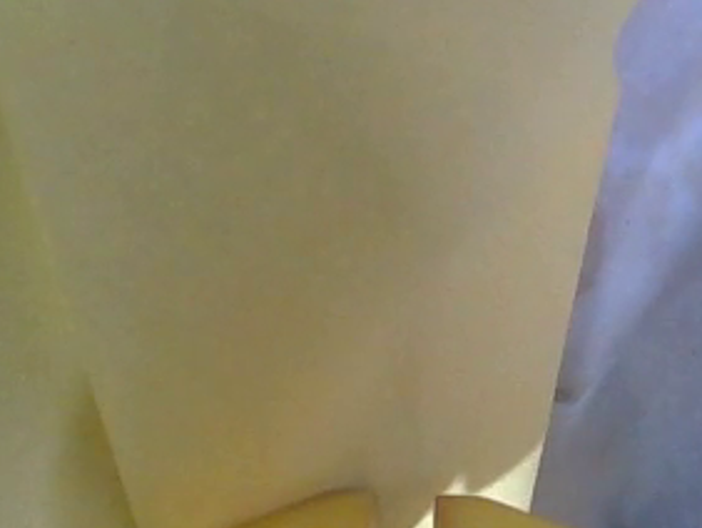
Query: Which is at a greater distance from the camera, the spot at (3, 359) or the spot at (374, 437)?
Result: The spot at (374, 437)
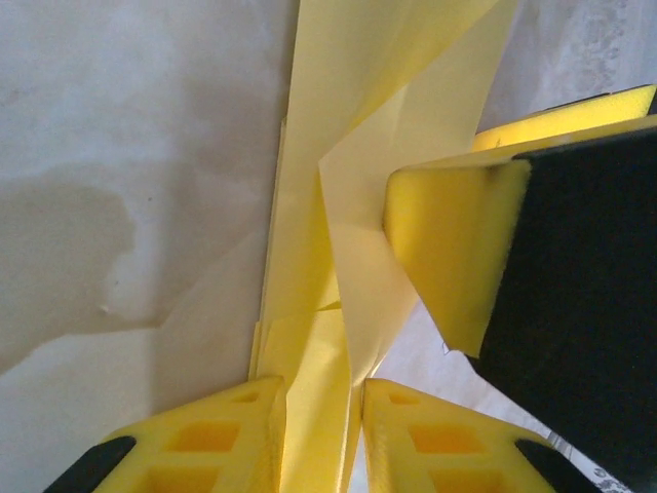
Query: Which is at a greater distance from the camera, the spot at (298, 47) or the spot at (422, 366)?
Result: The spot at (422, 366)
